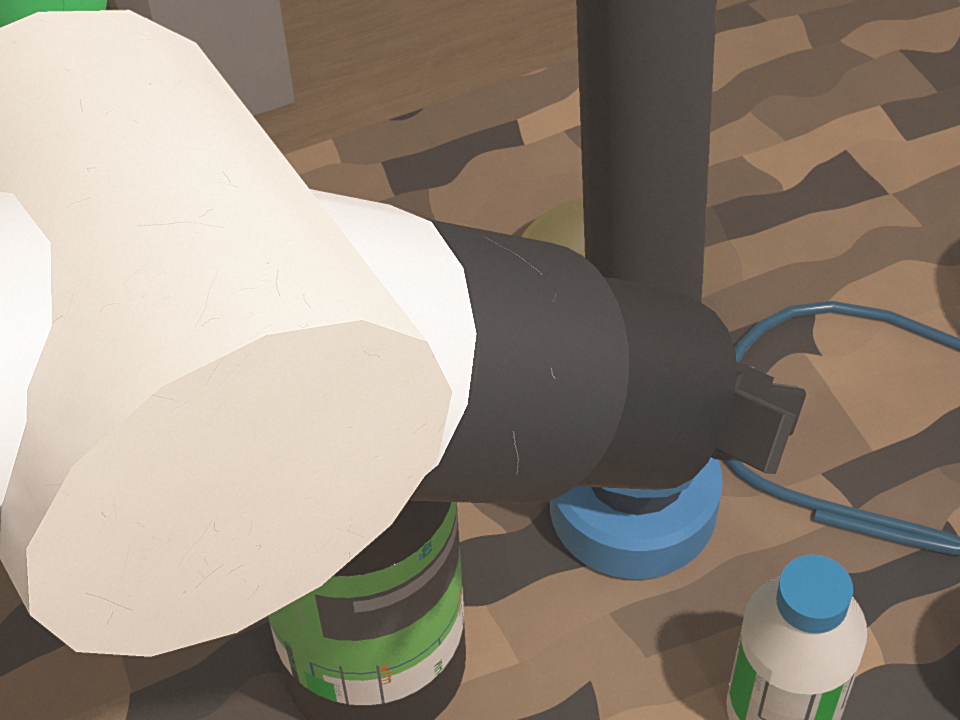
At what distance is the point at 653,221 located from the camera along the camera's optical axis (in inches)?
25.74

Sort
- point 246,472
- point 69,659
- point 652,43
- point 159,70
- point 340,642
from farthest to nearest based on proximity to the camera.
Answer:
point 69,659 > point 340,642 > point 652,43 > point 159,70 > point 246,472

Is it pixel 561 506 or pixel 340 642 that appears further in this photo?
pixel 561 506

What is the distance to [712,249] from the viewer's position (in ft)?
3.165

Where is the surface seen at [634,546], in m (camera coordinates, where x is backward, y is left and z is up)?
(-0.813, -0.074, -0.089)

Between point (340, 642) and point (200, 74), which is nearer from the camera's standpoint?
point (200, 74)

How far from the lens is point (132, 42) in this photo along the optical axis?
1.272ft

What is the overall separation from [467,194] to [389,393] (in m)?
0.637

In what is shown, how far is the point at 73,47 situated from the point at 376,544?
12.29 inches

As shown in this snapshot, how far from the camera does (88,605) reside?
0.358m

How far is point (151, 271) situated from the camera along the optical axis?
0.338 metres

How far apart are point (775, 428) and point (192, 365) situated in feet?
0.709

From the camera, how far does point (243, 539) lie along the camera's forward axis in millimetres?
374

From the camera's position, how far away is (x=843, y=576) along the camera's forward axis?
707 millimetres

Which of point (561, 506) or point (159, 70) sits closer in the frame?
point (159, 70)

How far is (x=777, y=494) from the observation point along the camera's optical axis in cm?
86.1

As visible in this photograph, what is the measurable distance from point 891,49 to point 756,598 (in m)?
0.457

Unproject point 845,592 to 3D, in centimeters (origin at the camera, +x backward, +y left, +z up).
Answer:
(-70.3, -15.0, -9.6)

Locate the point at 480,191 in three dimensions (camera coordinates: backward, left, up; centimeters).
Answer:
(-99.5, 0.0, 9.8)

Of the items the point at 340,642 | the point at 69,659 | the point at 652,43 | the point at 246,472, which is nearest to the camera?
the point at 246,472

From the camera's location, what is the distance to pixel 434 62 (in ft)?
7.156

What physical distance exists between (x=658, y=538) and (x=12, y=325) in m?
0.520

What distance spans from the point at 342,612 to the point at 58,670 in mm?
199
